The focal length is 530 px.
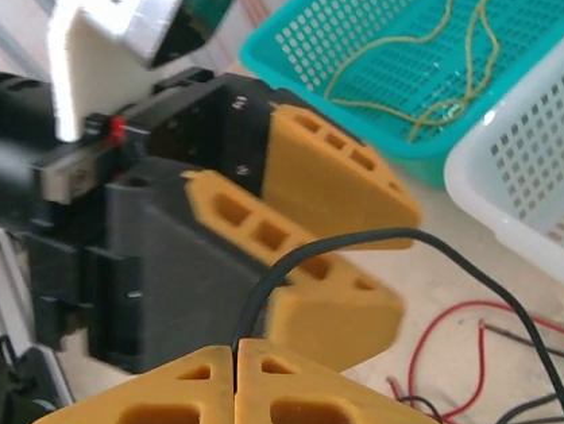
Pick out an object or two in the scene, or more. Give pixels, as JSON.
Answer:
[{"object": "black cable", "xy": [347, 239]}]

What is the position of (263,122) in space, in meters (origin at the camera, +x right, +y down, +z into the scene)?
(-0.007, -0.032, 0.187)

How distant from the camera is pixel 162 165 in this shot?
0.137 metres

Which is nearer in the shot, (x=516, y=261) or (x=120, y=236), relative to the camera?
(x=120, y=236)

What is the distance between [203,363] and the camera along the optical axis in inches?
3.30

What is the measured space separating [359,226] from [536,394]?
0.839ft

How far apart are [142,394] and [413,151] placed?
1.098 feet

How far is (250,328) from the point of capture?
11.8 cm

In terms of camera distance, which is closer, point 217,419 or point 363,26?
point 217,419

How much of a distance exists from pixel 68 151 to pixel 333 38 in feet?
1.602

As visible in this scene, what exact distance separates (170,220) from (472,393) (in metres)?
0.333

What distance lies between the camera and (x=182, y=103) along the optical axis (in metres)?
0.166

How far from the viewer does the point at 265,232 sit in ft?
0.439

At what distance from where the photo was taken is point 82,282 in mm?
139

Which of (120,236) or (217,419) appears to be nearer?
(217,419)

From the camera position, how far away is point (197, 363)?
0.275 feet

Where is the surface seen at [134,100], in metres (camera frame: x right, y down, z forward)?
(-0.049, -0.037, 0.169)

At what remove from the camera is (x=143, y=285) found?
5.08 inches
